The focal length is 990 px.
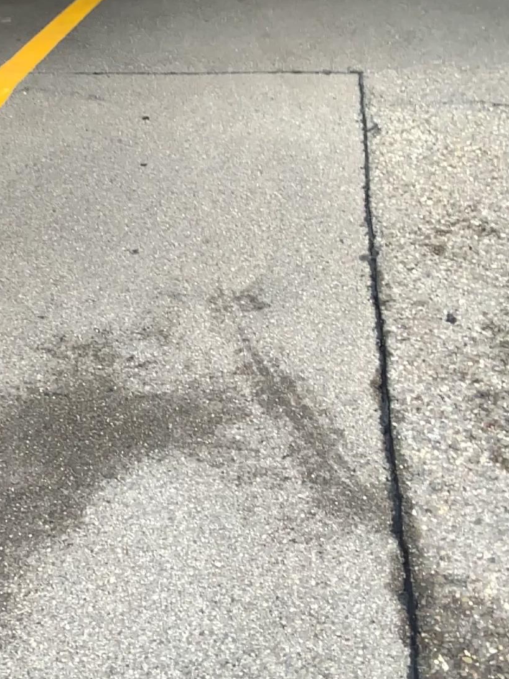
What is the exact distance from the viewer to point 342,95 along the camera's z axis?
13.5ft

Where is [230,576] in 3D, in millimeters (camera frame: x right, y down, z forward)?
(-48, 465, 1971)

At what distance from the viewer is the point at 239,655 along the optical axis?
5.95 ft

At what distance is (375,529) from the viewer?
2083 millimetres

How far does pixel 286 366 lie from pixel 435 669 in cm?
95

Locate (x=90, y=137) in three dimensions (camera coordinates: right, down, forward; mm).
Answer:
(-641, -789, 3809)

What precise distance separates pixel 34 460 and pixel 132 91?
93.2 inches

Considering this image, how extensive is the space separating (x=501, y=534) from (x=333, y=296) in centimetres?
97

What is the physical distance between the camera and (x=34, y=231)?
3208 mm

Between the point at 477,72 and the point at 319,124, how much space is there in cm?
85

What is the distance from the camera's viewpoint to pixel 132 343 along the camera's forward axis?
105 inches

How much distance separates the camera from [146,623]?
1.87m

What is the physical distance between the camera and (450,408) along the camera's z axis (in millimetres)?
2406

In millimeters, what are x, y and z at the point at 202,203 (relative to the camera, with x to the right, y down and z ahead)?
(-176, -462, 3332)

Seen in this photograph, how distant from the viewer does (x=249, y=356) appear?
8.50 ft

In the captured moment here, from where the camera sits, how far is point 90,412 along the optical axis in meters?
2.40
